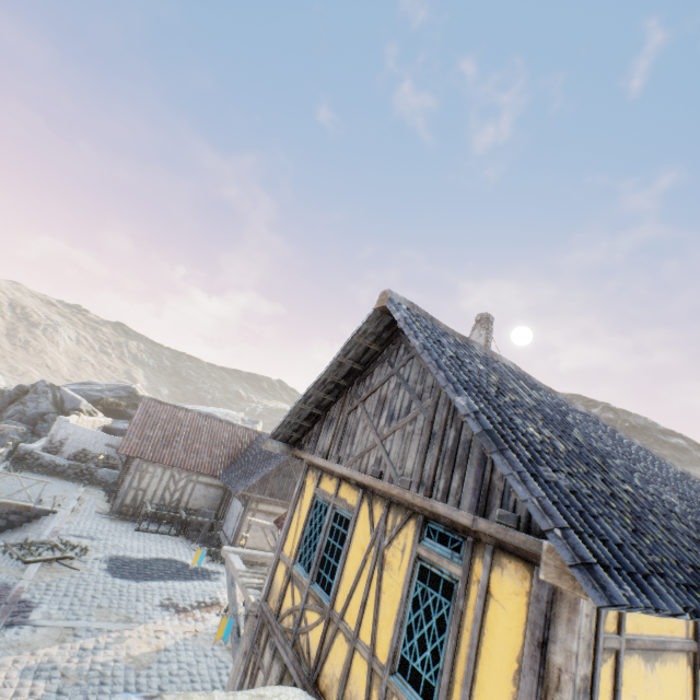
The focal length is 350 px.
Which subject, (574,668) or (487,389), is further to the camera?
(487,389)

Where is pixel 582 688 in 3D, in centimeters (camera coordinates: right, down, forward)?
(187, 272, 282)

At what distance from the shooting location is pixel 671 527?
4156mm

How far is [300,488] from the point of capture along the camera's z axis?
24.8 feet

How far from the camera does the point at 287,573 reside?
22.0 feet

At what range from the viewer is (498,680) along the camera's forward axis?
3.16 m

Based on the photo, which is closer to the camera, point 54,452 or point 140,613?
point 140,613

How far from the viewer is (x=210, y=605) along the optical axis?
1237cm

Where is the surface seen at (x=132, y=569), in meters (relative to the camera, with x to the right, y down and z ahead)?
(-8.17, 8.25, 13.17)

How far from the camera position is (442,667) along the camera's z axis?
3.61 m

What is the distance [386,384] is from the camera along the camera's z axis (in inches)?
237

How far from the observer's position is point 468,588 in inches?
146

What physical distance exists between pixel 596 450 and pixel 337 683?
16.1ft

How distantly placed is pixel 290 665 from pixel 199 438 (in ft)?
59.4

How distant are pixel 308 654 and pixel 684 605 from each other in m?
4.99

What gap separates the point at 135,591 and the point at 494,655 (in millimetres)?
13206

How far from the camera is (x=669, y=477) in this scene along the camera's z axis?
25.8 ft

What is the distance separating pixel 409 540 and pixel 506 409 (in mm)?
2142

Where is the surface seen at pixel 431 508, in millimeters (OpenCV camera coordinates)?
(964, 1870, 4141)

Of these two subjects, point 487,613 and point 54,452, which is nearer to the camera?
point 487,613

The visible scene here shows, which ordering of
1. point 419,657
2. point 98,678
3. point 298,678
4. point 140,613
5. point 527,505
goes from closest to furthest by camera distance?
point 527,505 < point 419,657 < point 298,678 < point 98,678 < point 140,613

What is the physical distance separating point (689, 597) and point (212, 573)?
16.6 metres

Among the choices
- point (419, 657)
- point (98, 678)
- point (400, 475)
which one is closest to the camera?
point (419, 657)
